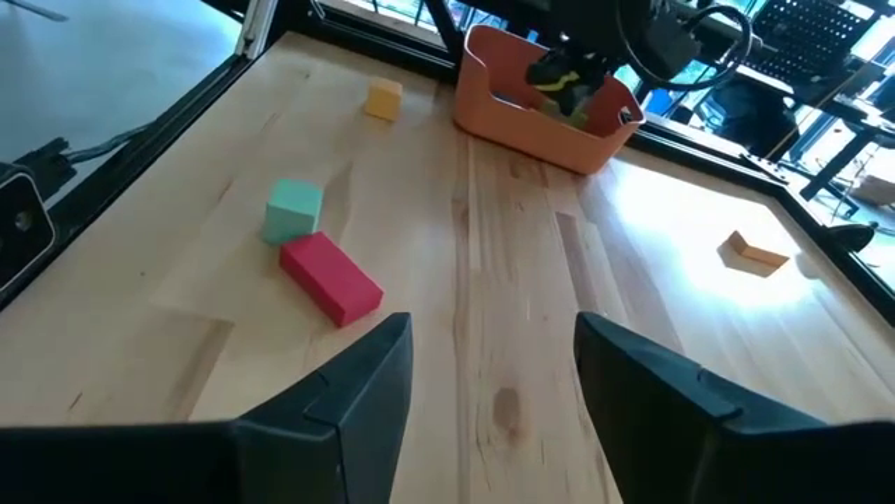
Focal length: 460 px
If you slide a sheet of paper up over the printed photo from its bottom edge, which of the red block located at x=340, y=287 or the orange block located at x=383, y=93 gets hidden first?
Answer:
the red block
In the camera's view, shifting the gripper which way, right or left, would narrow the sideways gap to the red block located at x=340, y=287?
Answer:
left
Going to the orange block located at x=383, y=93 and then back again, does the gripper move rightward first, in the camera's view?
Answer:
no
